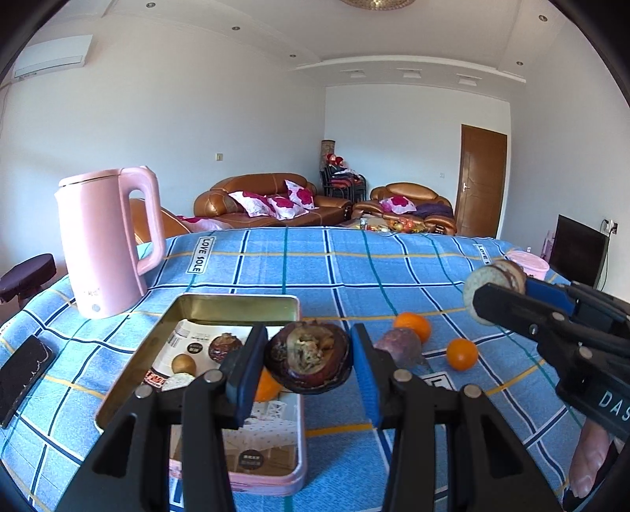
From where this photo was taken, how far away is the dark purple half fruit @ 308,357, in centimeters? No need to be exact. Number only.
10
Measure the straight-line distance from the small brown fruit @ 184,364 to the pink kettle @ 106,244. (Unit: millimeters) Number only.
219
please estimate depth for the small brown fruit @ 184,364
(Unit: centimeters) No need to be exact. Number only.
19
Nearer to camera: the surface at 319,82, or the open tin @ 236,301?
open tin @ 236,301
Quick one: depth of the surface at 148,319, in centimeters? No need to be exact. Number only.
27
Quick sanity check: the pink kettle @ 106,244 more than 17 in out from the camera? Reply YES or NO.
NO
